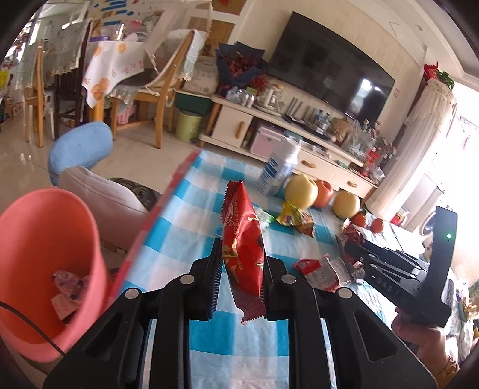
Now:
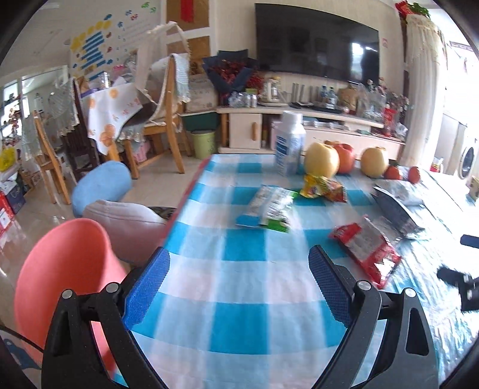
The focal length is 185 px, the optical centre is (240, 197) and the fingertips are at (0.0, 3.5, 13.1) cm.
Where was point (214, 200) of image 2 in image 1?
[198, 203]
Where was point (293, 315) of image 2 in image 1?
[254, 326]
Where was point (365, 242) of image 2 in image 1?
[321, 278]
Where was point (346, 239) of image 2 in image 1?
[306, 272]
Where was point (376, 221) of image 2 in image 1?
[334, 261]
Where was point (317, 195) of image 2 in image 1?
[290, 224]
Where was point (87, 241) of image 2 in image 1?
[69, 218]
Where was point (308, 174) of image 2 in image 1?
[286, 201]
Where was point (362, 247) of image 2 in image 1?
[317, 282]
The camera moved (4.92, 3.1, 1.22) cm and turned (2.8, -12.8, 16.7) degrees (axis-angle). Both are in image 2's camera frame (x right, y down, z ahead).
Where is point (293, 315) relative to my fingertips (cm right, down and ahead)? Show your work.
Match in image 1: (254, 326)
Lens distortion: large, but it mostly cancels out here
With the camera's turn undone = (254, 326) rotated by (-2.8, 12.8, -16.7) degrees = (341, 332)
Parallax in x = 341 - 293 = 48 px
Pixels from centre = 341 - 240 = 101 px
Depth = (focal length * move right - pixels from centre * move ahead) / parallax = (185 * 4.92 - 101 * 1.22) / 48 = (910.2 - 123.22) / 48 = 786.98 / 48 = 16.4 cm
Right of the camera: about 5.7 cm
Down from the camera: about 12.7 cm
From the fingertips = (right, down, depth) - fingertips = (5.7, 12.7, 16.4) - (0.0, 3.5, 13.1) = (5.7, 9.2, 3.3) cm
Between the fingers? no
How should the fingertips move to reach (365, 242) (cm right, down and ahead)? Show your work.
Match in image 1: (321, 278)
Lens distortion: too large to triangulate
Estimated depth: about 20.3 cm
Right of the camera: about 17.0 cm
Down from the camera: about 6.0 cm
From the fingertips = (right, down, depth) - fingertips = (17.0, 6.0, 20.3) - (0.0, 3.5, 13.1) = (17.0, 2.5, 7.2) cm
Between the fingers? no
